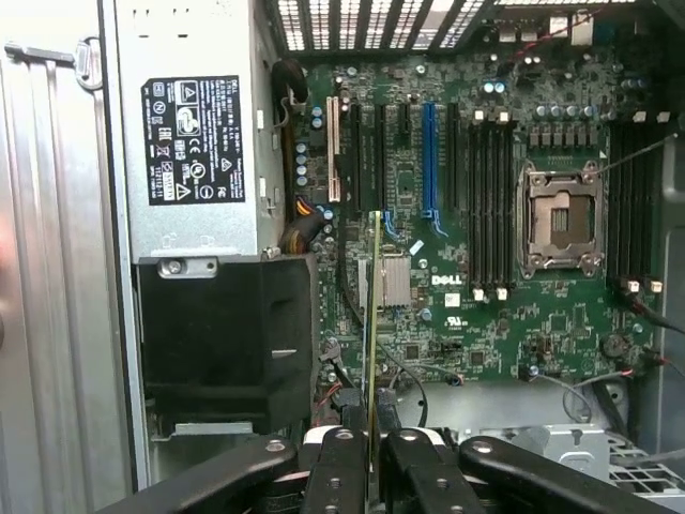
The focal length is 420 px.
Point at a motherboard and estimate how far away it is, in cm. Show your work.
Location: (478, 149)
Edges: (481, 34), (481, 379)
Size in the image = 379 - 34 = 345 px
Real size ≈ 30.1 cm
Depth = focal length * real size / size in the image = 420 * 30.1 / 345 = 36.6 cm
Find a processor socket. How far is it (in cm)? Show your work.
Location: (562, 224)
Edges: (561, 171), (561, 268)
Size in the image = 268 - 171 = 97 px
Real size ≈ 8.4 cm
Depth = focal length * real size / size in the image = 420 * 8.4 / 97 = 36.4 cm
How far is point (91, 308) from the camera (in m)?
0.387
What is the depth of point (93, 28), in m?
0.364
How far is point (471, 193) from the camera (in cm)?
36.4
